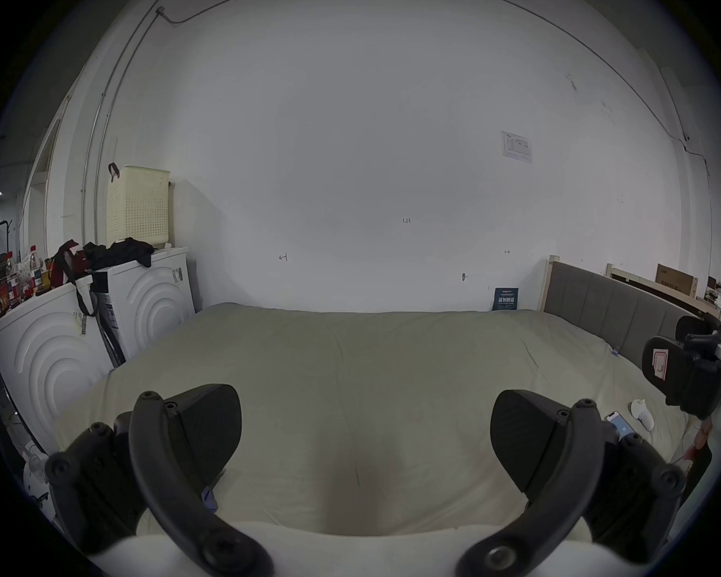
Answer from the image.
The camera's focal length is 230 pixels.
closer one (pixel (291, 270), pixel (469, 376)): Pixel (469, 376)
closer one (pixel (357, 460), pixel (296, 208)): Pixel (357, 460)
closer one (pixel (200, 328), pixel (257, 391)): Pixel (257, 391)
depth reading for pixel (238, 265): 1175 millimeters
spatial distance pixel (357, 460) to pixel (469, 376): 422 millimeters
